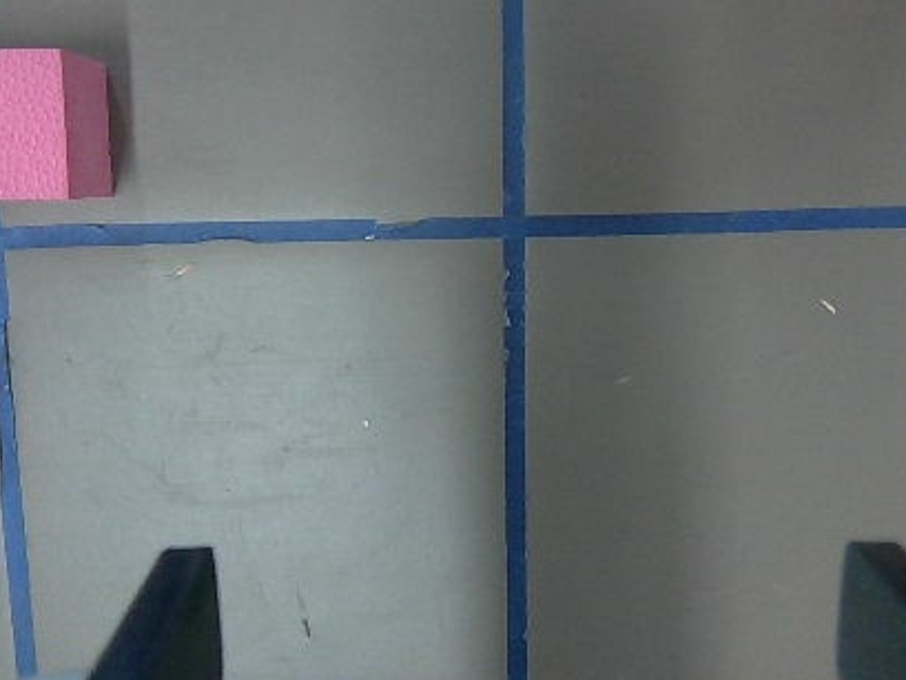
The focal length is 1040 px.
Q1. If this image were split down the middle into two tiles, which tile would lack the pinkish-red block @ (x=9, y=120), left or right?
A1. Right

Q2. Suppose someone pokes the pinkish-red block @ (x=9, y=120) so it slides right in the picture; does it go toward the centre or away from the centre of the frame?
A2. Toward the centre

